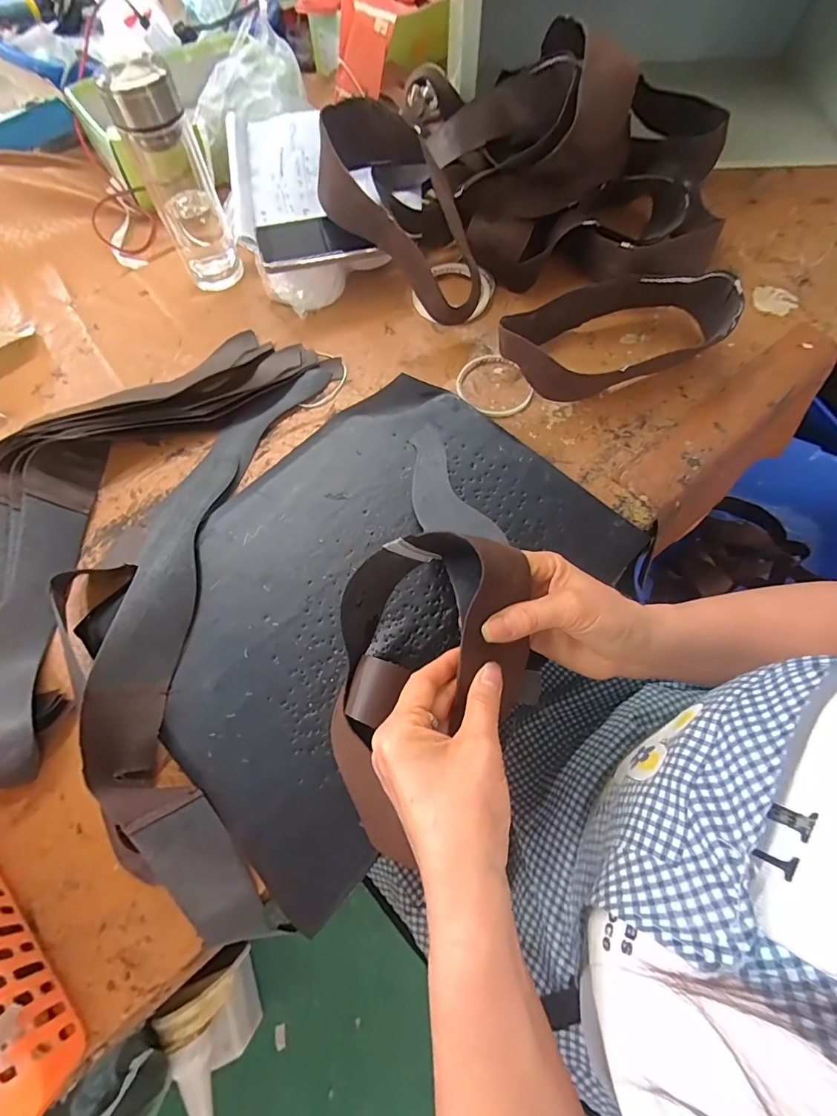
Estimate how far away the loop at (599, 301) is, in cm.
49.6
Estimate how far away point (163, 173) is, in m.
0.480
